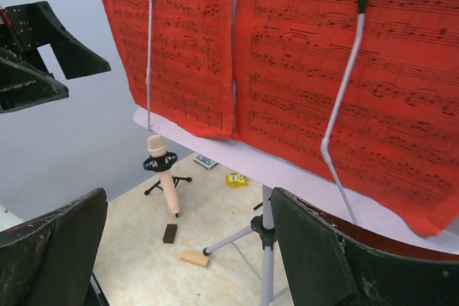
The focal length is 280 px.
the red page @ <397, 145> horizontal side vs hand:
right
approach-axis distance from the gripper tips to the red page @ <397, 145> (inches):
2.2
